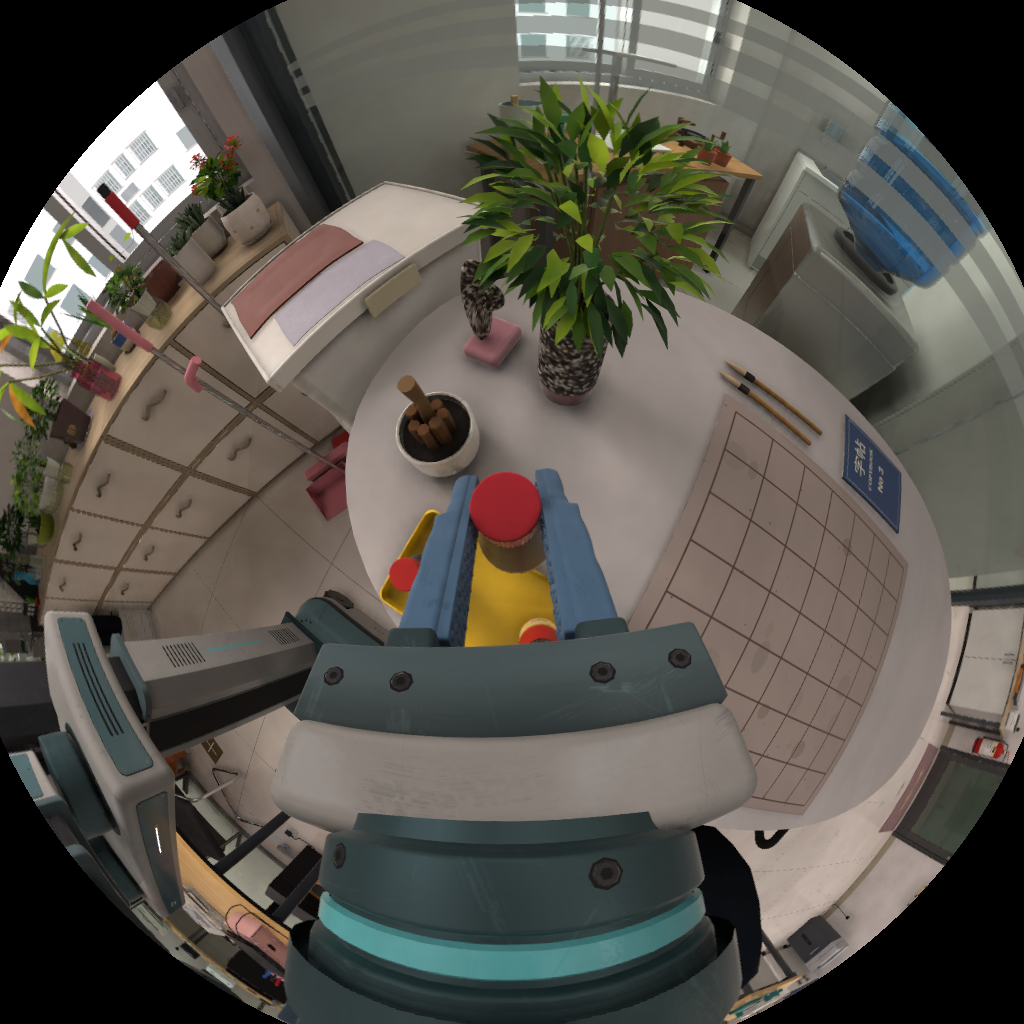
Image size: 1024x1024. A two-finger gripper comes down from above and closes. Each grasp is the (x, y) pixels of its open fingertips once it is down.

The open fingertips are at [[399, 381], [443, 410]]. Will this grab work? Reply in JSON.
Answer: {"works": true}

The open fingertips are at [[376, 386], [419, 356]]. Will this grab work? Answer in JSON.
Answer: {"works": false, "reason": "misses"}

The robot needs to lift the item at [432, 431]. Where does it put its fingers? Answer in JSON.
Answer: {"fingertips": [[400, 406], [431, 387]]}

